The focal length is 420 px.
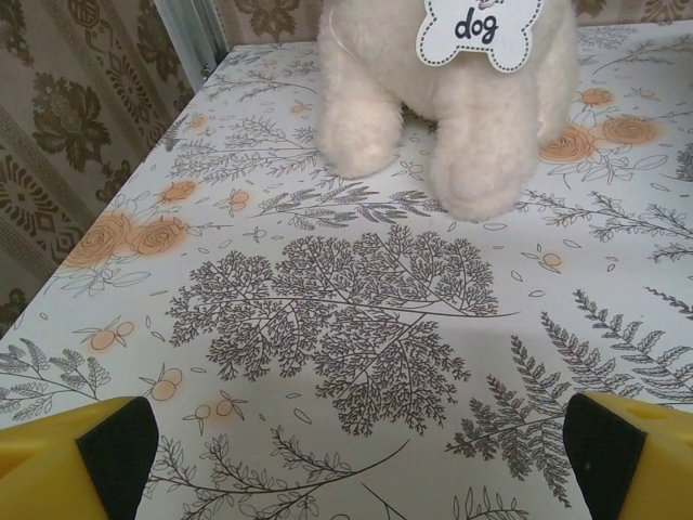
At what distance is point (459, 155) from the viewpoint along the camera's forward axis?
20.4 cm

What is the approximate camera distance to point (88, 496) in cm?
7.2

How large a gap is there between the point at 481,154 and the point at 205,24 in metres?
0.354

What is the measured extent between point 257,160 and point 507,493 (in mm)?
231

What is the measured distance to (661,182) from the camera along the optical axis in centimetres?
21.7

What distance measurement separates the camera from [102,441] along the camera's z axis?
7.6cm

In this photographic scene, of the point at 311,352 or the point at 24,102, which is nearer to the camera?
the point at 311,352

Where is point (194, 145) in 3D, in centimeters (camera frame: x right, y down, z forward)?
(-11.2, -8.3, 30.2)

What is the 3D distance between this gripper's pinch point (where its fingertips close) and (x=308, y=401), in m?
0.080

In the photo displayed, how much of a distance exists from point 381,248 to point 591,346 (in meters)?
0.102

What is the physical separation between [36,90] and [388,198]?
0.846ft

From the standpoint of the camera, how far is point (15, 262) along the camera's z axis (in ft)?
0.928

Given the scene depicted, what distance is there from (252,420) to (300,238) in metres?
0.097

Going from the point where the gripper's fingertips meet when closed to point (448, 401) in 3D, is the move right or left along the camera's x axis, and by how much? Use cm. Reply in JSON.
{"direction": "right", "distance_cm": 3.6}

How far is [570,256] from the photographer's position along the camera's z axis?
0.195m

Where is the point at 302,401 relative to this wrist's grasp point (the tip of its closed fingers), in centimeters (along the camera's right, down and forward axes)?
(-2.1, 2.2, 7.5)

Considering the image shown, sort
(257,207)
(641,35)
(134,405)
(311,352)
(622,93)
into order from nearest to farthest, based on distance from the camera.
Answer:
(134,405) → (311,352) → (257,207) → (622,93) → (641,35)

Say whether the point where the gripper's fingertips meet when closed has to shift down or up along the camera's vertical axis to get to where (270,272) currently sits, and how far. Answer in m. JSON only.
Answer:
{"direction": "up", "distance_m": 0.028}

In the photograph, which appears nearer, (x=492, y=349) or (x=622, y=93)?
(x=492, y=349)

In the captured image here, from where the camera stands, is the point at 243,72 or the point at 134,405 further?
the point at 243,72

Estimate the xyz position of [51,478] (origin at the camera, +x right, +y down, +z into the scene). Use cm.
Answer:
(-4.6, 3.3, 6.4)

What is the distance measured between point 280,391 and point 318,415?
19 millimetres

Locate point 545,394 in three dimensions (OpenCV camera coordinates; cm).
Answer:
(7.3, 5.0, 15.7)

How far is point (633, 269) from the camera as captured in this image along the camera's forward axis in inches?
7.32

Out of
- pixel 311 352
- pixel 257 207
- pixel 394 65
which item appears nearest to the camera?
pixel 311 352

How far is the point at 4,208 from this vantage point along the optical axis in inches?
10.80

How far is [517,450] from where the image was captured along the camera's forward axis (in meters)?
0.146
